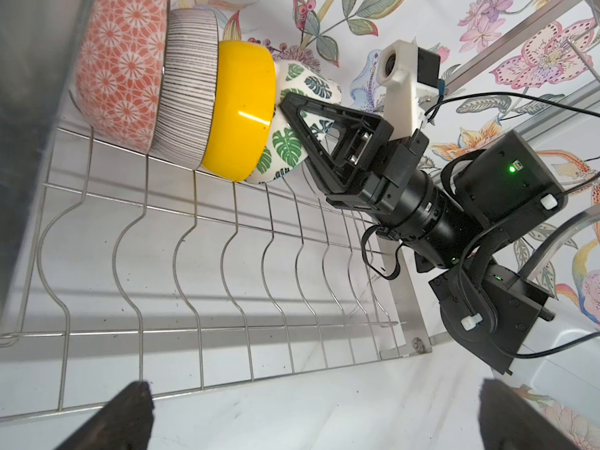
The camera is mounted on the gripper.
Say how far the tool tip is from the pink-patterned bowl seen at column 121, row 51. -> About 196 millimeters
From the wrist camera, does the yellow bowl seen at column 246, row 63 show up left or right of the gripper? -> Left
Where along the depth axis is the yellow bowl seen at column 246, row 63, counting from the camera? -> About 246 millimeters
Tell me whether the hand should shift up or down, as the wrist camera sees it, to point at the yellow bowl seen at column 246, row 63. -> Up
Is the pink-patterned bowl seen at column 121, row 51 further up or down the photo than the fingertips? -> Up
